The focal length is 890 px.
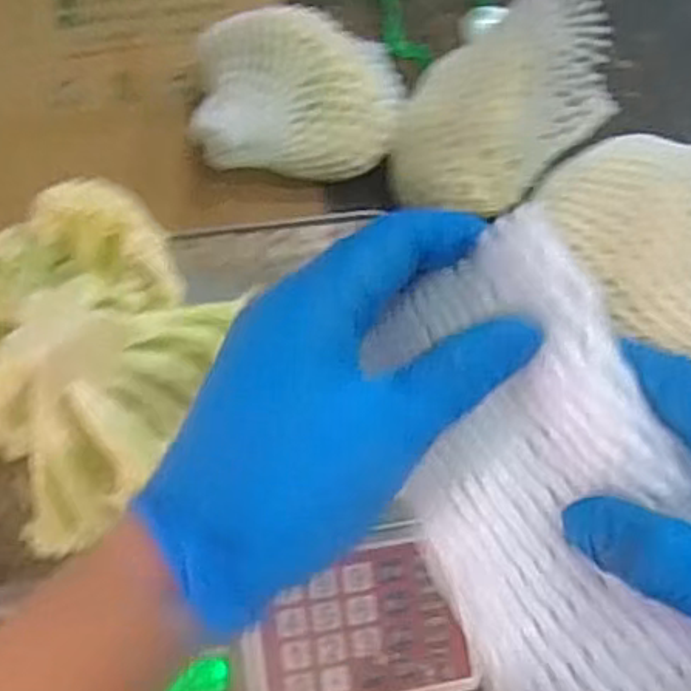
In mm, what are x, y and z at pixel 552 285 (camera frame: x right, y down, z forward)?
(62, -18, 266)

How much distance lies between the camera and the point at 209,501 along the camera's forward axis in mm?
236

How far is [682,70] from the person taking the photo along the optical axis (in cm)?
90.1

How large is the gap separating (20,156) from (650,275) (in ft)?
1.730

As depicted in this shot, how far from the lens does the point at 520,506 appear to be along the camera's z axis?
0.908 feet

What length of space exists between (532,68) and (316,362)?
20.39 inches

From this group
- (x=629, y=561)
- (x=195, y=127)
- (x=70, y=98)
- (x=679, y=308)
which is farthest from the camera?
(x=70, y=98)

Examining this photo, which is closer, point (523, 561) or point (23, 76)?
point (523, 561)

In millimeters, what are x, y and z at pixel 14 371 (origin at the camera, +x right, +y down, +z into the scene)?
(-162, 13, 439)

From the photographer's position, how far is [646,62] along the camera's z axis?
90.7 centimetres

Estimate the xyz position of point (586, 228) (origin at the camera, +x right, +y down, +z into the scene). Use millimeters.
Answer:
(181, -88, 668)

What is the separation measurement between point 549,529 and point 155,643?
0.122 m

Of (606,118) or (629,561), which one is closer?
(629,561)

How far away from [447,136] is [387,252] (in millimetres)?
476

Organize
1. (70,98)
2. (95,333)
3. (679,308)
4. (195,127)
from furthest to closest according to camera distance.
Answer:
1. (70,98)
2. (195,127)
3. (679,308)
4. (95,333)

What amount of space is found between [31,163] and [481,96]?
1.261ft

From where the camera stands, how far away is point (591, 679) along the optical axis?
271 millimetres

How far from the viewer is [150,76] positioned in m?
0.859

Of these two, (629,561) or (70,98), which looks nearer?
(629,561)

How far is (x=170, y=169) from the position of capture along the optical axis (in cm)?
77.9

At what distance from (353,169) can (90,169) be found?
230mm

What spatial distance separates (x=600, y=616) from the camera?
27.1 centimetres

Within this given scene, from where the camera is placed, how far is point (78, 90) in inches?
33.18
